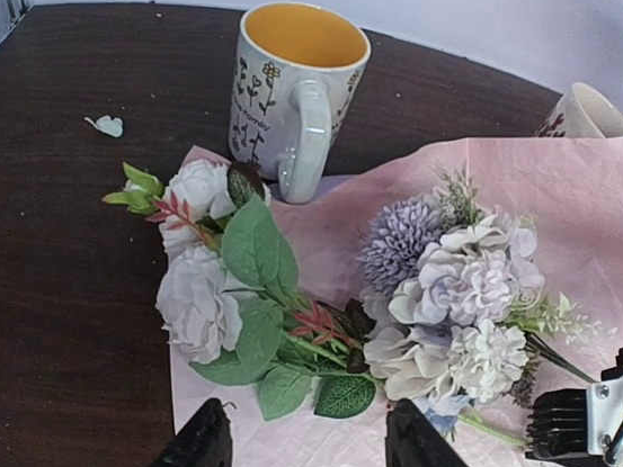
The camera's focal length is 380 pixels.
**Question:** Would it be false to say the white rose stem seen at (x=198, y=299) is to the right of the cream mug seen at (x=583, y=116) from the camera's view?
**Answer:** yes

**Question:** Pulling the white rose stem seen at (x=198, y=299) to centre it in the picture: is the trailing edge its right or left side?
**Answer:** left

